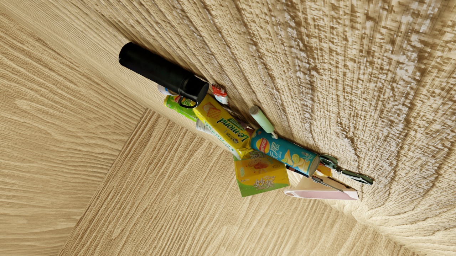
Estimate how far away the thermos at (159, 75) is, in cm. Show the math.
Edge pixels: (121, 48), (202, 100)
Physical size across the view ≈ 25.3 cm
Apparent size = sqrt((202 - 121)^2 + (100 - 48)^2) = 96 px
Focal length ≈ 330 px
Depth = focal length * physical size / apparent size = 330 * 25.3 / 96 = 87.0 cm
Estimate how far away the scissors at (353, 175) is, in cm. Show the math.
Edge pixels: (319, 156), (371, 185)
Physical size across the view ≈ 16.8 cm
Apparent size = sqrt((371 - 319)^2 + (185 - 156)^2) = 60 px
Depth = focal length * physical size / apparent size = 330 * 16.8 / 60 = 92.4 cm
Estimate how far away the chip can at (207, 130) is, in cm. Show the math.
Edge pixels: (195, 128), (254, 130)
Physical size across the view ≈ 21.0 cm
Apparent size = sqrt((254 - 195)^2 + (130 - 128)^2) = 59 px
Depth = focal length * physical size / apparent size = 330 * 21.0 / 59 = 117.5 cm
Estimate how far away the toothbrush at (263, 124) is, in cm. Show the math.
Edge pixels: (251, 106), (277, 139)
Physical size across the view ≈ 11.2 cm
Apparent size = sqrt((277 - 251)^2 + (139 - 106)^2) = 42 px
Depth = focal length * physical size / apparent size = 330 * 11.2 / 42 = 88.0 cm
